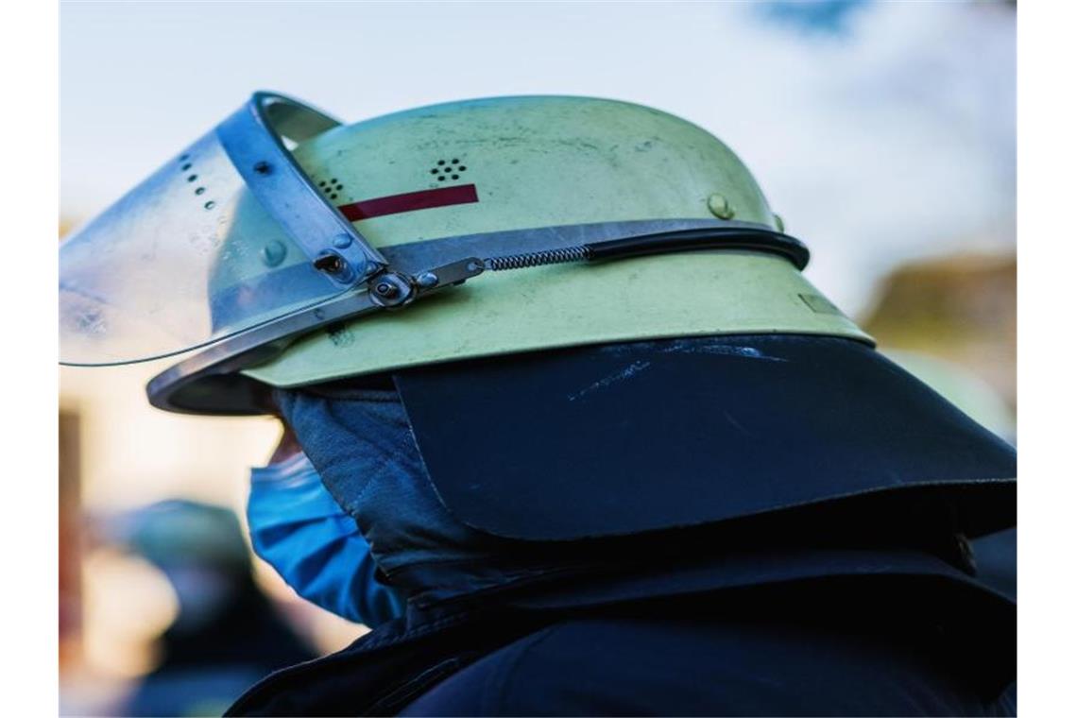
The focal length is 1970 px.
Determine the physical width of the metal spring. (in m) Answer: 0.006
Which is closer to where the photo was taken from, the blue face mask seen at (x=316, y=543) or the black fabric neck cover? Answer: black fabric neck cover
How long would the metal spring be if I held it up to a ruler (m)? Answer: 0.047
